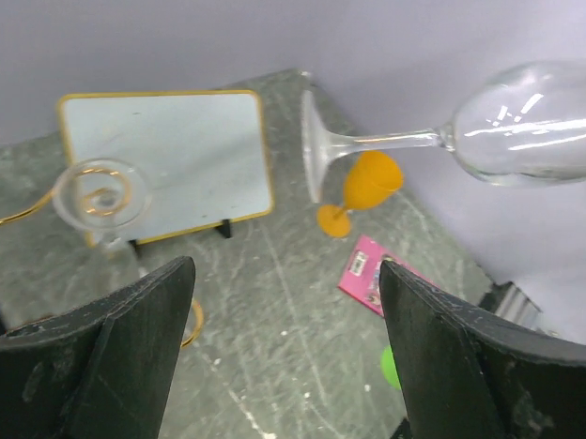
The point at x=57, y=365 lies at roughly 67 millimeters from the camera.
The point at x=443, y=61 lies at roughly 736 millimeters from the camera.
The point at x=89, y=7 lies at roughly 464 millimeters from the camera.
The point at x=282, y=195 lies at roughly 708 millimeters from the camera.
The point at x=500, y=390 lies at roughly 71 millimeters from the camera.
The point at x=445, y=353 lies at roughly 93 millimeters from the camera.
